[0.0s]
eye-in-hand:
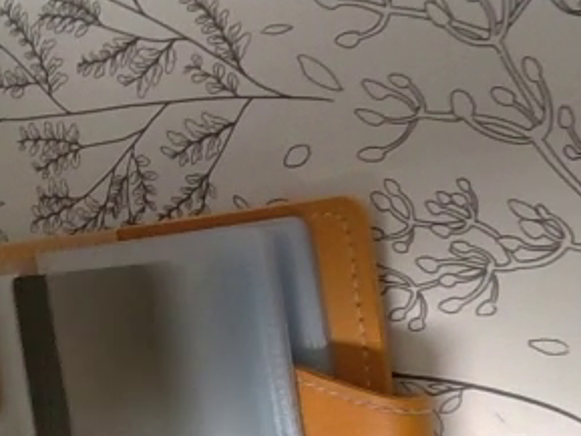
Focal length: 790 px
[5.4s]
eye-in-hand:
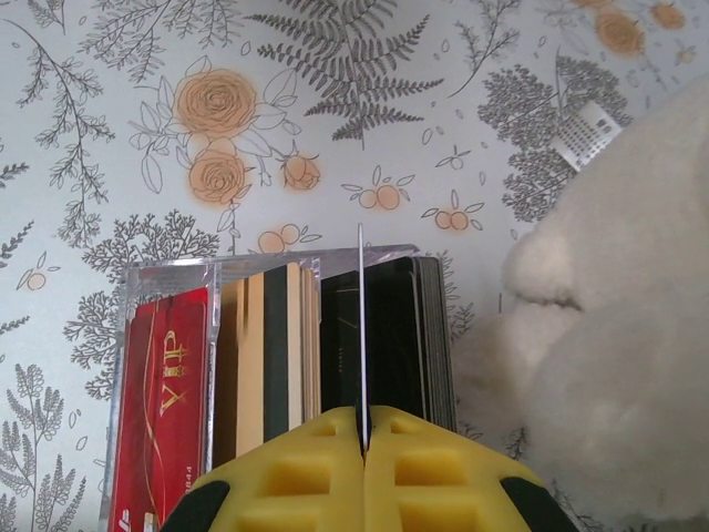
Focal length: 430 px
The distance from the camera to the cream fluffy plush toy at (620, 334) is 9.8 cm.
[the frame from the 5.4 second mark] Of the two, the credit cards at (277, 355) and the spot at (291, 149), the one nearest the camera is the credit cards at (277, 355).
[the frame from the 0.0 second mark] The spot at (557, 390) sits 14.7 cm from the camera.
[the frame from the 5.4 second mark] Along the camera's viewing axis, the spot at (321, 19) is 23.8 cm out.
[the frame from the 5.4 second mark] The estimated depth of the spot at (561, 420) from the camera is 9.6 cm.
